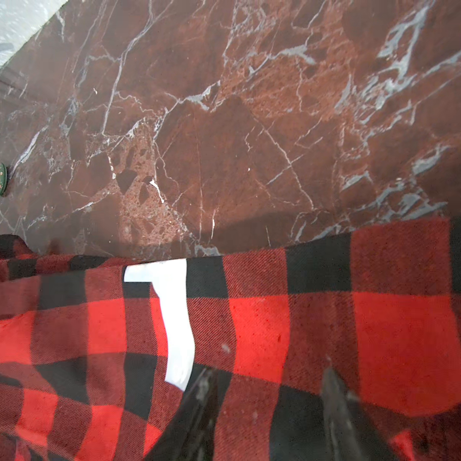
What advance is still needed to bring the fingertips level with the red-and-black check cloth shirt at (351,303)?

~1.1 inches

For the red-and-black check cloth shirt, give the up-or-down offset from the gripper's boresight in the wrist image.

up 0.4 inches

State the lateral offset of the red-and-black check cloth shirt with respect to the gripper tips.

right 1.5 inches

